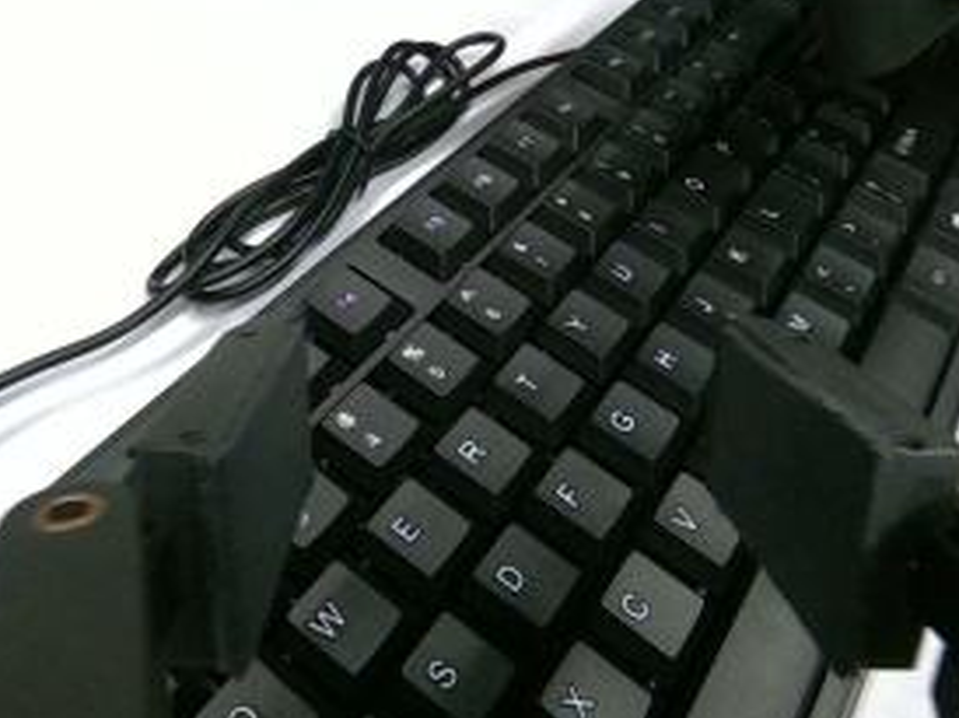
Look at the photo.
- width of the letter key at pixel (526, 425) (meters): 0.015
